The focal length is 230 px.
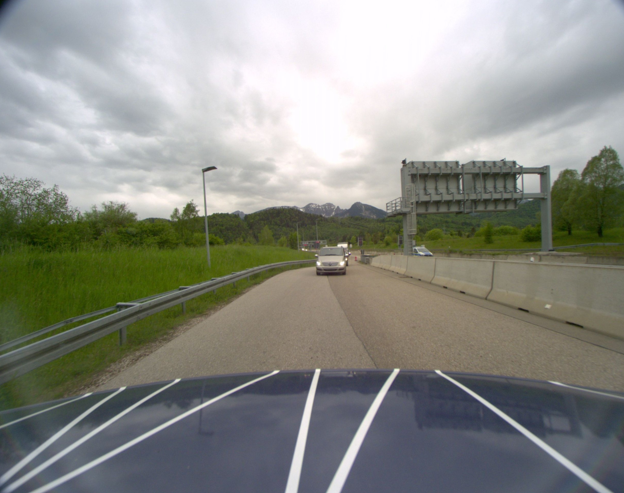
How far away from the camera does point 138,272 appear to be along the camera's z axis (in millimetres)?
8571

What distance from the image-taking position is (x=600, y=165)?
36.6 metres

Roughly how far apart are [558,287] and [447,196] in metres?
19.0

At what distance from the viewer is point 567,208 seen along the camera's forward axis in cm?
4033

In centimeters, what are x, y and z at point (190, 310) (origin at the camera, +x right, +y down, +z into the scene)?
(-337, 178, 656)

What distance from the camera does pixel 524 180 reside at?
72.6 ft

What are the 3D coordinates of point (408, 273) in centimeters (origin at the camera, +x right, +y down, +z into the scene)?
(551, 155, 1305)

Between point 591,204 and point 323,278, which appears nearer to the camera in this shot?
point 323,278

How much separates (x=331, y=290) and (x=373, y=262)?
15091mm

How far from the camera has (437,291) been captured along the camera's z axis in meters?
8.93

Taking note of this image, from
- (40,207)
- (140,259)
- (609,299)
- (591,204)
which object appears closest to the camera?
(609,299)

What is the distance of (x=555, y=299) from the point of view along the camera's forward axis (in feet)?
15.5

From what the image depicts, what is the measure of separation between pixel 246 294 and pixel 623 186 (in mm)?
59806

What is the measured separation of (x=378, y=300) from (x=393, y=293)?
135 cm

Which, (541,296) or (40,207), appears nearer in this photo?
(541,296)

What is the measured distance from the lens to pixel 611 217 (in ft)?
117

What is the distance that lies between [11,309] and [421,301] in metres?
9.63

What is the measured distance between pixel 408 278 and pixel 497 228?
252 feet

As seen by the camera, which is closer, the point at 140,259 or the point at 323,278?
the point at 140,259

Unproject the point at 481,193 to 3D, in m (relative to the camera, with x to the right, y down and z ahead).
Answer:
(16.08, -5.02, 21.83)

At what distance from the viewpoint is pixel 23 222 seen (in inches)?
417

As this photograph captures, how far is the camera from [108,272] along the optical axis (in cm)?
742

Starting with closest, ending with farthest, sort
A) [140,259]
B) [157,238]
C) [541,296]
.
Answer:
[541,296], [140,259], [157,238]
